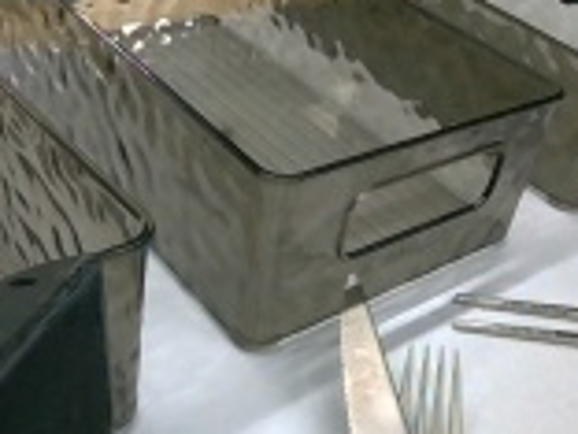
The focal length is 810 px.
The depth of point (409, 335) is 30.6 centimeters.
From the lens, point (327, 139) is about 41.3 centimeters away.
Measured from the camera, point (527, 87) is 33.5 centimeters away.
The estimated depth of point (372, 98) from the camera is 41.9 centimeters.
